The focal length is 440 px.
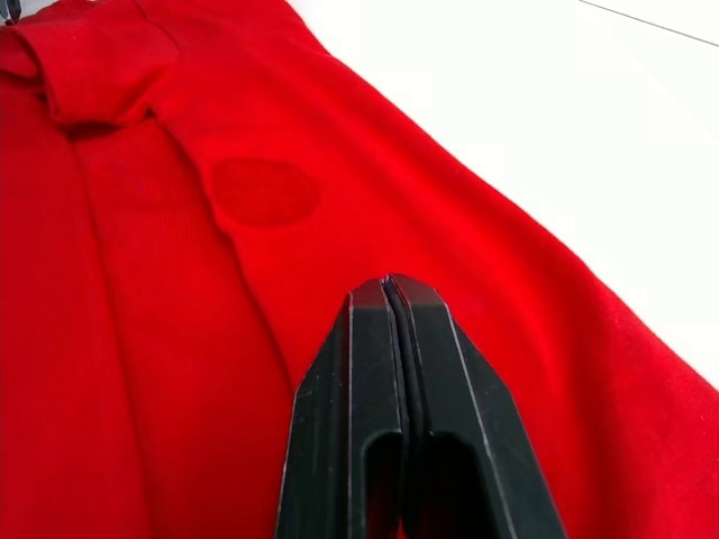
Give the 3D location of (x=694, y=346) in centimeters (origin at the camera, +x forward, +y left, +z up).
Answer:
(10.0, -7.7, -1.8)

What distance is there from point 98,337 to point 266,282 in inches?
1.68

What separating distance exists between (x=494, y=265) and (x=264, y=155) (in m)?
0.087

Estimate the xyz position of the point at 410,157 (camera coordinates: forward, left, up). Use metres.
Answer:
(0.151, -0.017, 0.037)

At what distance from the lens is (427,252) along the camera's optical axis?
4.89 inches

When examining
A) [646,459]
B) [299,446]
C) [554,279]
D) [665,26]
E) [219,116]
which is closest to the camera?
[299,446]

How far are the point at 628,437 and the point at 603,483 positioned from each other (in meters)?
0.011

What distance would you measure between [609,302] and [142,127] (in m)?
0.172

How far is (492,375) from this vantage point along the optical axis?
0.063 meters

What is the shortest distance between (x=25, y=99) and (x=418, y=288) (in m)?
0.186

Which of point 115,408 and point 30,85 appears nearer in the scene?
point 115,408

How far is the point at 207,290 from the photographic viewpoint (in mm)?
117

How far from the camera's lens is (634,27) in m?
0.283

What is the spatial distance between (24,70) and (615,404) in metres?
0.233

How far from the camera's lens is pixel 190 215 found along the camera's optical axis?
0.448ft

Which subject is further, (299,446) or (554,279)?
(554,279)

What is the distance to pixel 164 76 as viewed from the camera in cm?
19.1

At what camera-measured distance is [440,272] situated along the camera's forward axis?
0.119 m

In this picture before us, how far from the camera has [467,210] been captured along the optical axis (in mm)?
136

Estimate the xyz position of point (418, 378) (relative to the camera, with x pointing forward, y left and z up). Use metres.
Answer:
(0.061, -0.008, -0.016)

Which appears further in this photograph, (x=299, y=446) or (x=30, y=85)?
(x=30, y=85)

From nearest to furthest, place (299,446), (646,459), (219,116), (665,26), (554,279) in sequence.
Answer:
(299,446) < (646,459) < (554,279) < (219,116) < (665,26)

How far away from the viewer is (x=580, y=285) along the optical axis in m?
0.112
